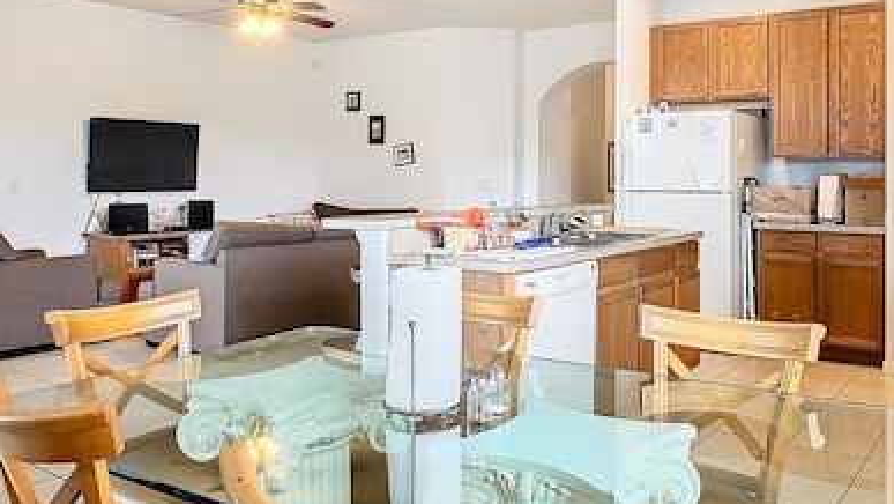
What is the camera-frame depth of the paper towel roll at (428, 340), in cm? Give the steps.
Opposite edges: (428, 266), (421, 415)
Real size across the view ≈ 32.1 cm
Apparent size = √((428 - 421)² + (415 - 266)²) = 149 px
Focal length ≈ 770 px
Depth = focal length · real size / apparent size = 770 · 32.1 / 149 = 165.9 cm
